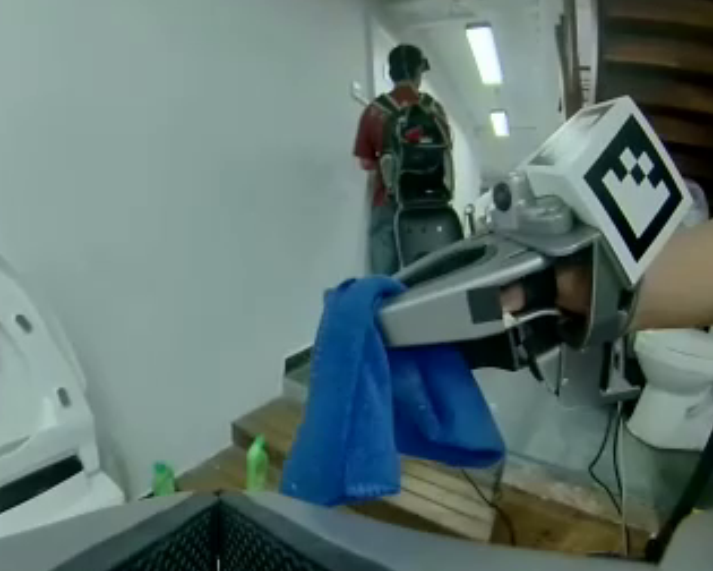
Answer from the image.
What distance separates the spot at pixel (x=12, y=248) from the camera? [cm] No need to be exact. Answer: Estimated at 52 centimetres.
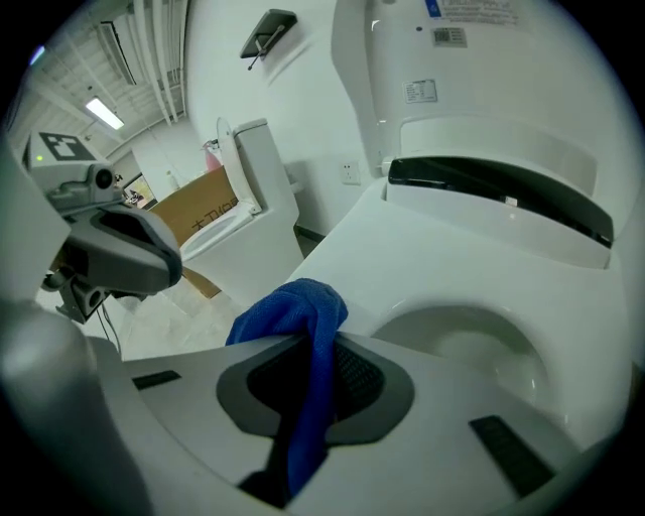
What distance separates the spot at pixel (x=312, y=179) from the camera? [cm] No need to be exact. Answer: Estimated at 68 centimetres.
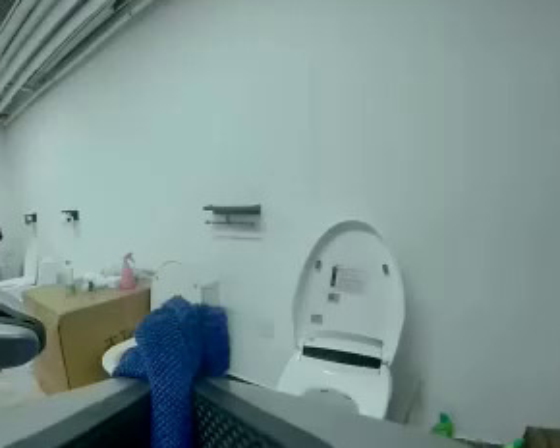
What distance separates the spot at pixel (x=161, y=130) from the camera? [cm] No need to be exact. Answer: Estimated at 175 centimetres.
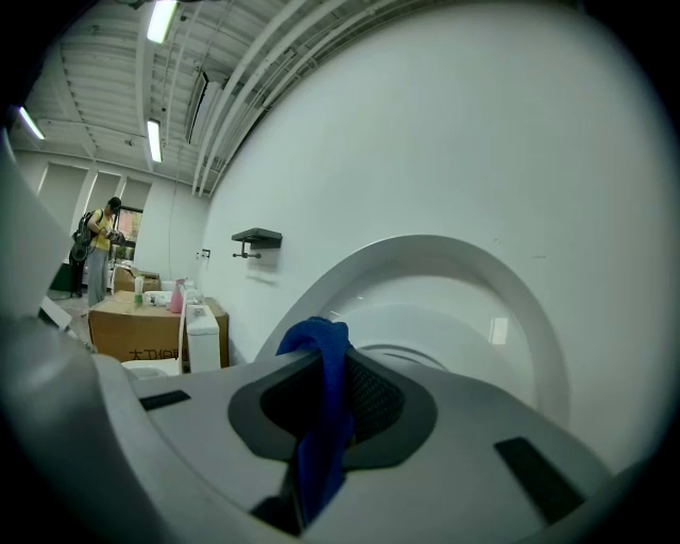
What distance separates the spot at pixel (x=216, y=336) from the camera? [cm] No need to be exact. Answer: Estimated at 51 centimetres.
